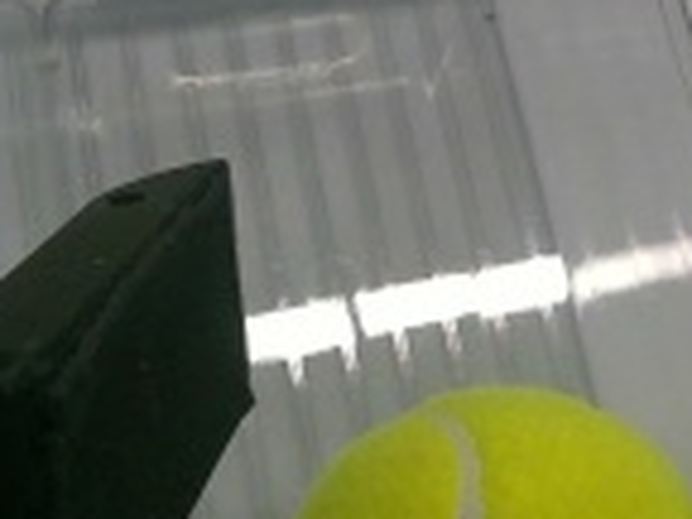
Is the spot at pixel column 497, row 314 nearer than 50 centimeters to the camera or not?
Yes.
